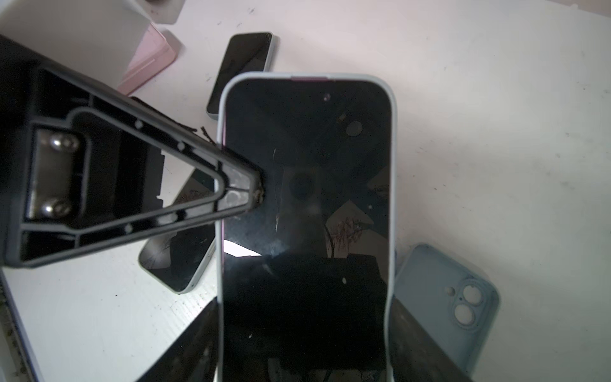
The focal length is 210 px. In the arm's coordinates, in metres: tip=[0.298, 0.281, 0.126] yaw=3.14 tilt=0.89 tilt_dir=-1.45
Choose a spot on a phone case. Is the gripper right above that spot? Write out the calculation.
Phone case: pixel (436, 283)
Where the gripper would land: (305, 311)
Error right in the image ≈ 0.103 m
Error up in the image ≈ 0.014 m
Image right, in the arm's axes = (cos(yaw), sin(yaw)) = (cos(3.14), sin(3.14)) = (-1.000, 0.002)
Image up, in the arm's axes = (-sin(yaw), cos(yaw)) = (-0.002, -1.000)
Move = error right × image right + error up × image up = 0.103 × (-1.000, 0.002) + 0.014 × (-0.002, -1.000) = (-0.103, -0.014) m
Target = tip + move = (0.298, 0.281) + (-0.103, -0.014) = (0.195, 0.267) m
Distance to move = √((-0.103)² + (-0.014)²) = 0.104 m
Lined up (within 0.02 m)? 0.104 ≥ 0.02, so no
